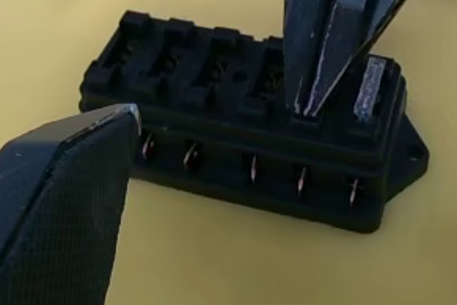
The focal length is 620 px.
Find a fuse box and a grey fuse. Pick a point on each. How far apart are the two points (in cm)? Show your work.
Fuse box: at (253, 115), depth ≈ 16.2 cm
Grey fuse: at (371, 85), depth ≈ 16.0 cm
Gap in the image plane ≈ 3.2 cm
Depth gap = 16.2 - 16.0 = 0.2 cm
Straight-line distance = √(gap in the image plane² + depth gap²) = √(3.2² + 0.2²) = 3.2 cm
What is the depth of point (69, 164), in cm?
7.4
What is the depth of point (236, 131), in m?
0.164
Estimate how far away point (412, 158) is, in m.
0.179
